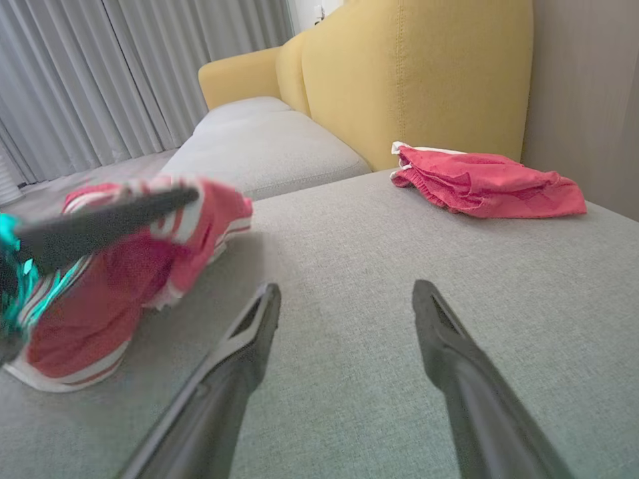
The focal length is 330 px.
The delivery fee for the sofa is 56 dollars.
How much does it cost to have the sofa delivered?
The delivery costs 56 dollars.
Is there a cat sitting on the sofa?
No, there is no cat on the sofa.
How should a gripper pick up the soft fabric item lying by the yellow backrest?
Pinch a fold and lift gently.
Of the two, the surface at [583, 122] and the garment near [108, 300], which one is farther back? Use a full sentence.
In this photo, of the surface at [583, 122] and the garment near [108, 300], the more distant one is the surface at [583, 122].
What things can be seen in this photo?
There are red and white fabric items, a sofa with a yellow back and grey seats, grey curtains and dark gripper fingers.
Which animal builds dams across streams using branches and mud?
The beaver
